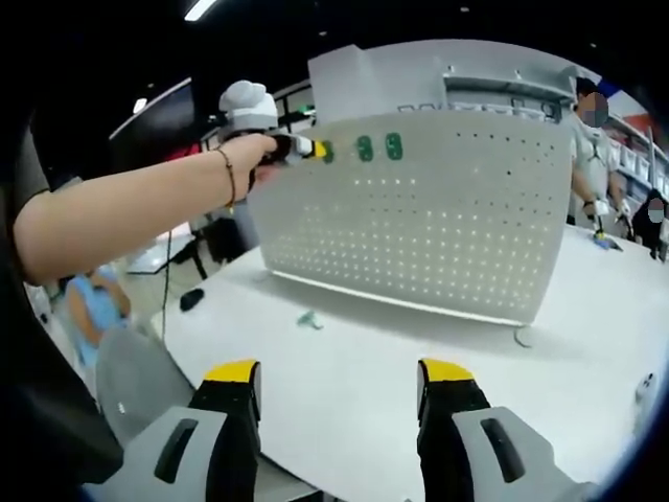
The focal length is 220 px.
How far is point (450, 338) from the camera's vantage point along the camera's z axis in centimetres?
34.9

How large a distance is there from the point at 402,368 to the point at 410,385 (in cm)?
3.4

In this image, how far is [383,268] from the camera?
0.440 meters

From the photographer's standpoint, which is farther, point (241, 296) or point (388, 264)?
point (241, 296)

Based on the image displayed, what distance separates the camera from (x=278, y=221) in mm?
539

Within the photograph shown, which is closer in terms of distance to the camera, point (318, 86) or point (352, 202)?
point (352, 202)

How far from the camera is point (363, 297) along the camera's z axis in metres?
0.499

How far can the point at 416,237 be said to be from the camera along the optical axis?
37.1 centimetres

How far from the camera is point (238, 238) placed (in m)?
2.764

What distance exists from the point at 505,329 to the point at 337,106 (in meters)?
2.946

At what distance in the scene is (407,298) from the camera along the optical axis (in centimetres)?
44.3

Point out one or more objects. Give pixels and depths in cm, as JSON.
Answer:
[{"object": "white table", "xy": [345, 356], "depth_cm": 36.1}]

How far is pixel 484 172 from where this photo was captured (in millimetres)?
257

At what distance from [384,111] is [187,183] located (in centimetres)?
281.8

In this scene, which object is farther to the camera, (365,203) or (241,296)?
(241,296)

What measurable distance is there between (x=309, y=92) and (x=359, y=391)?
4.161 metres

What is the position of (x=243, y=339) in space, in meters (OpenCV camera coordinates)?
(-0.204, 0.171, 0.422)

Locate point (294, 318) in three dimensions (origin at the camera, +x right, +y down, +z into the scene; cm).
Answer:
(-9.7, 12.9, 46.7)
